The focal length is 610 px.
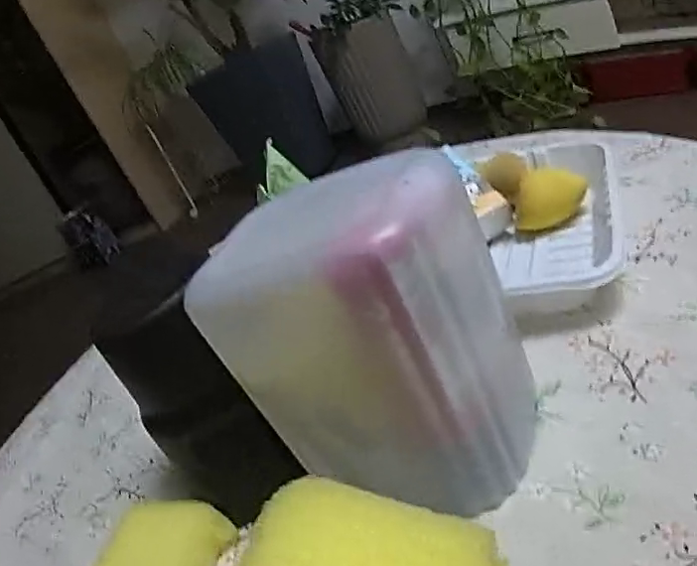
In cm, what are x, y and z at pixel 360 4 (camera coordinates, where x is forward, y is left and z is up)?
(187.0, -3.7, 93.4)

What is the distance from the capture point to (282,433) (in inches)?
9.82

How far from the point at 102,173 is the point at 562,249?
256.4cm

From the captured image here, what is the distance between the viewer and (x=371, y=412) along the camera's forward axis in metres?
0.215

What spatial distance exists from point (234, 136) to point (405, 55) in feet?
2.164

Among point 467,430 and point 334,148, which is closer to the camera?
point 467,430

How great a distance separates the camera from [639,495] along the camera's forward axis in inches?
8.13

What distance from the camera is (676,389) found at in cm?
24.3

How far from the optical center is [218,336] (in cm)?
22.8

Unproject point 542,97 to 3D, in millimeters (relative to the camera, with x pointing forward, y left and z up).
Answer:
(1720, -564, 584)

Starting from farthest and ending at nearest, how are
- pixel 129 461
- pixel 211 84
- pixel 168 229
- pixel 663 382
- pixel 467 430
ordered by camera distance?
pixel 168 229 > pixel 211 84 > pixel 129 461 > pixel 663 382 > pixel 467 430

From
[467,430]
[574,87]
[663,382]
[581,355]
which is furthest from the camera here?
[574,87]

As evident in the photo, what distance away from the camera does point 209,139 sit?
2500 millimetres

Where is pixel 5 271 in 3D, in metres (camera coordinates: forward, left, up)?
(3.108, 1.938, 0.175)

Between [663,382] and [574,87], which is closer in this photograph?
[663,382]

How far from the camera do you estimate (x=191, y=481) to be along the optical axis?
0.941 feet

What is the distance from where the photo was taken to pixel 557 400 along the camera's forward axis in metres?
0.267

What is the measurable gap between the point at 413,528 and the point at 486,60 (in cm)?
183.8

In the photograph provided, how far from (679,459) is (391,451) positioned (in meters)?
0.118

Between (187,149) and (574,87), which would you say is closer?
(574,87)

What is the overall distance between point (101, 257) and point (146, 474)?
251.0 centimetres

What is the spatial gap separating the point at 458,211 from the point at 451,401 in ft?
0.226

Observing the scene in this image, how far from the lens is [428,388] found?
0.675 ft
